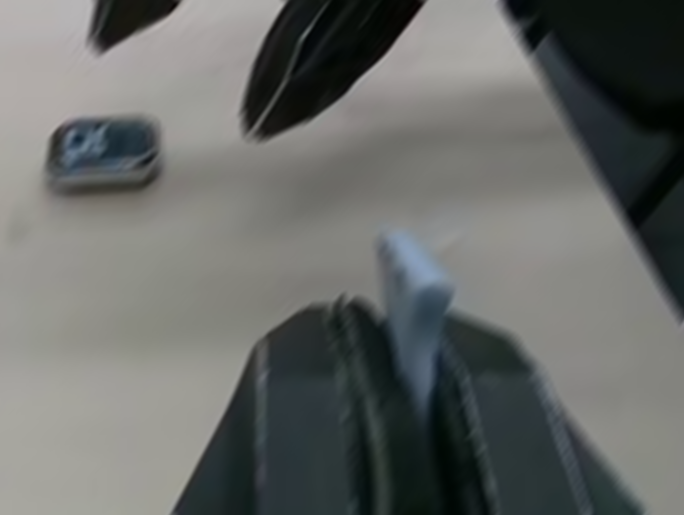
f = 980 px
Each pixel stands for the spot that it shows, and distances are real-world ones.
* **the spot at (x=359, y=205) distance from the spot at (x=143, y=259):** 0.07 m
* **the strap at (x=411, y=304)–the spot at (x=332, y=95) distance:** 0.23 m
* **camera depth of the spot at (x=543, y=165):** 0.34 m
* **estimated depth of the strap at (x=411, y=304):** 0.08 m
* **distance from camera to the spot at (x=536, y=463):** 0.07 m
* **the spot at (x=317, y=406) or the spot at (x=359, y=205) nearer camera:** the spot at (x=317, y=406)
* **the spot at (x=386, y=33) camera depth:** 0.30 m
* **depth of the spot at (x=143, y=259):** 0.30 m
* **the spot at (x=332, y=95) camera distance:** 0.30 m
